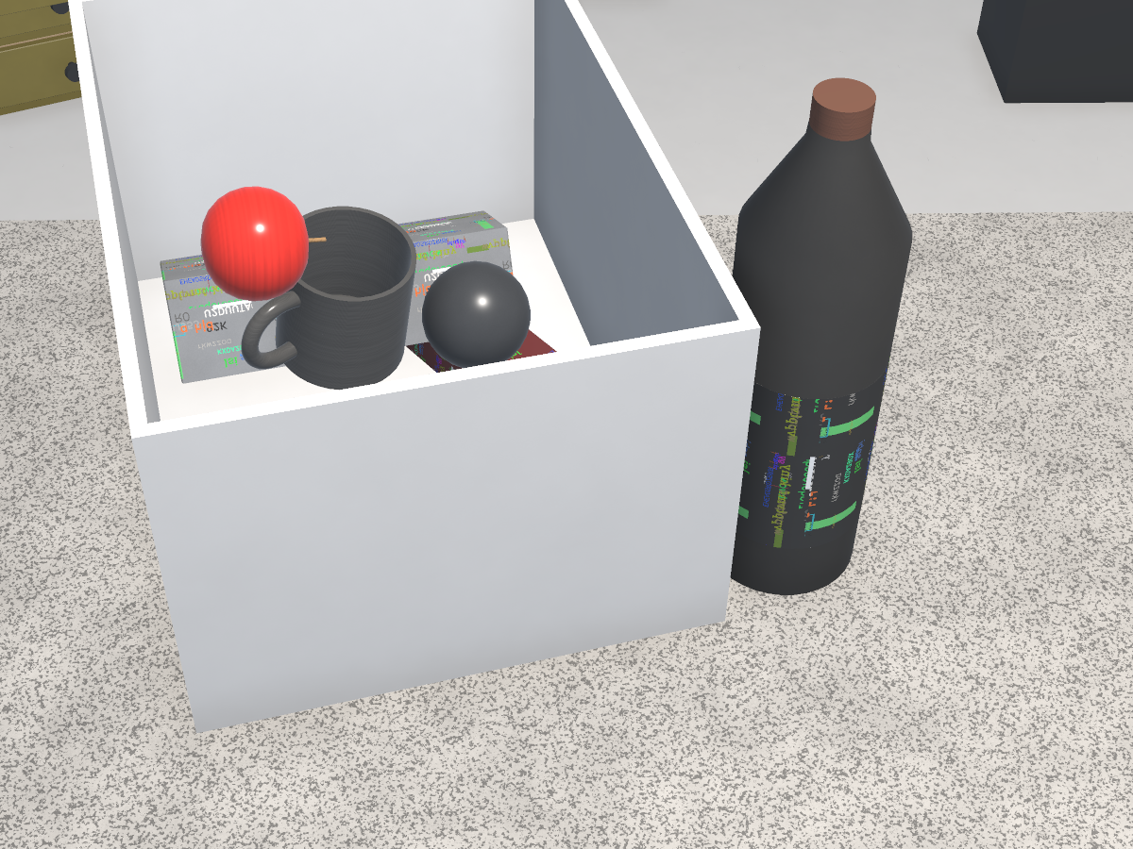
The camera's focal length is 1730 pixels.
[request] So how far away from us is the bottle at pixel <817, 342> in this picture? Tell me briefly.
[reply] Roughly 86.8 centimeters from the viewpoint.
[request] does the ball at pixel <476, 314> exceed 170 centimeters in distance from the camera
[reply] No.
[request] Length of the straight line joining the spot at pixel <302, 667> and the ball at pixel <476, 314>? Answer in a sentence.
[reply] The distance is about 24.2 centimeters.
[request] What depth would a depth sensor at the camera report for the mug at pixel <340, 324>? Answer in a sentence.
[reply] It's roughly 99.1 centimeters from the lens.
